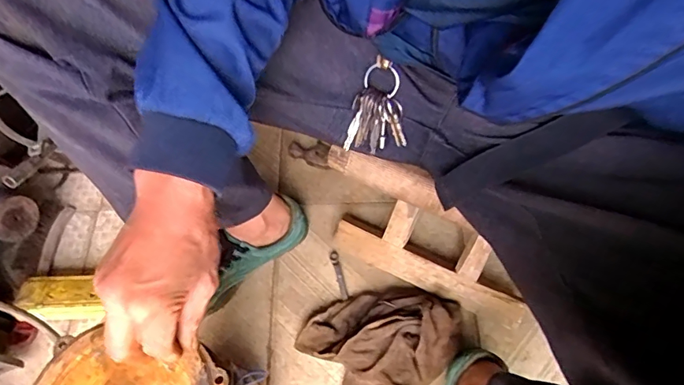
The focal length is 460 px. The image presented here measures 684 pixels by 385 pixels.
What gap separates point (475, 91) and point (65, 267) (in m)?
0.697

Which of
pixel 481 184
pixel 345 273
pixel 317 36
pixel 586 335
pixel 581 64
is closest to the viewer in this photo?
pixel 581 64

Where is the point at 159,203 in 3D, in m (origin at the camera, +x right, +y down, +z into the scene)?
(-0.129, 0.008, 0.326)

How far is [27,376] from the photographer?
643 millimetres

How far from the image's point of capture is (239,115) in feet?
1.143

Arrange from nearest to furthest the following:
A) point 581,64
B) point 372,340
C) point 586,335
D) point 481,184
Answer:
point 581,64, point 586,335, point 481,184, point 372,340

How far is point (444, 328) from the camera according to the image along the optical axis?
0.620 m

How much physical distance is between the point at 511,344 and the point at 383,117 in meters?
0.407

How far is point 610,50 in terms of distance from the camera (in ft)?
0.670

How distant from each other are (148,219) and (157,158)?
1.71 inches

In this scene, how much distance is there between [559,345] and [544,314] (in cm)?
2.5

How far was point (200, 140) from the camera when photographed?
0.329 meters

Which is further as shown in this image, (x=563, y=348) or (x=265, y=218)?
(x=265, y=218)

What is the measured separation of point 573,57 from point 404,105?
0.236 m

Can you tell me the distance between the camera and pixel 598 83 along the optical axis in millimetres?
217

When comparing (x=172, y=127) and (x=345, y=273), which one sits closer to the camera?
(x=172, y=127)

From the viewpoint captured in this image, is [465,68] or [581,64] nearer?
[581,64]

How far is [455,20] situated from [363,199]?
0.471m

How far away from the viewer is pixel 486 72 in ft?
0.864

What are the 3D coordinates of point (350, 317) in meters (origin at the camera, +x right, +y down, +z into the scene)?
(0.012, 0.178, 0.658)

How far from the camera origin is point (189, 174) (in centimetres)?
32.5

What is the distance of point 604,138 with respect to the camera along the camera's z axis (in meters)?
0.358

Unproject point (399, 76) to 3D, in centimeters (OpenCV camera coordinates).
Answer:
(5.4, -10.9, 43.5)
